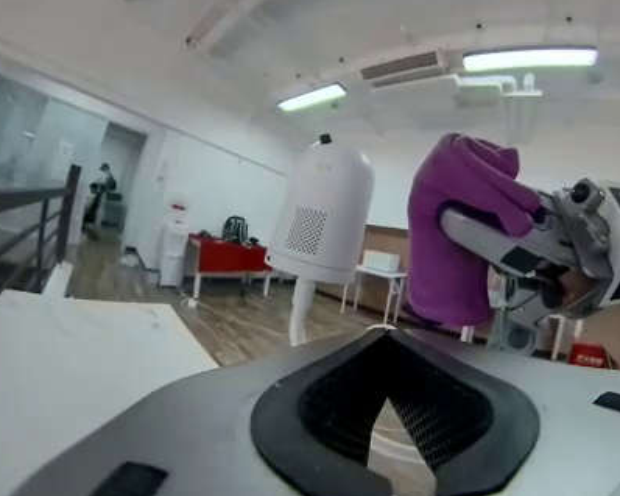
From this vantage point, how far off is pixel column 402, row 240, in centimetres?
347.8 centimetres
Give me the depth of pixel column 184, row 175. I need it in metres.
3.478 metres
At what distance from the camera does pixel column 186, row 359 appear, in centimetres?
61.7 centimetres
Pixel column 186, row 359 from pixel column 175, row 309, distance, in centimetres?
257.4 centimetres
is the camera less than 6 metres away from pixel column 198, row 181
yes
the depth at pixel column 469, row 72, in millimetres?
1582 millimetres
